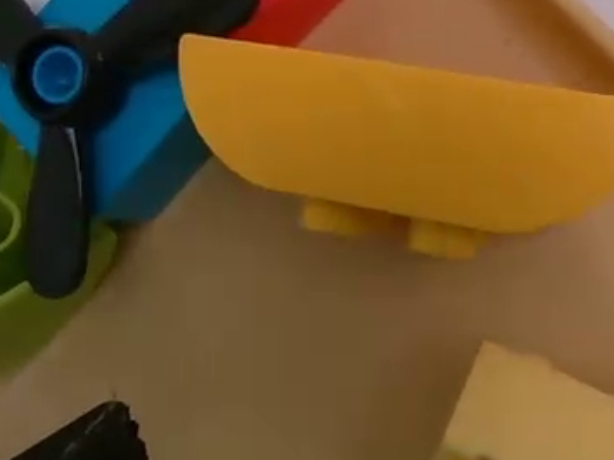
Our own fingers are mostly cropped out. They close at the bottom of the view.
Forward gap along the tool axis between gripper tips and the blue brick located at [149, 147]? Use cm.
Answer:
3.1 cm
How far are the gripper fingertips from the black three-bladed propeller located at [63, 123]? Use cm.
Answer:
7.1 cm
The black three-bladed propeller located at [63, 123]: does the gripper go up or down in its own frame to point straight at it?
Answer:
Up
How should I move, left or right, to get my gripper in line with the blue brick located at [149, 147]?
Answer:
Left
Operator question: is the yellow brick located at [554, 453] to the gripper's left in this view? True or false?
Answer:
False
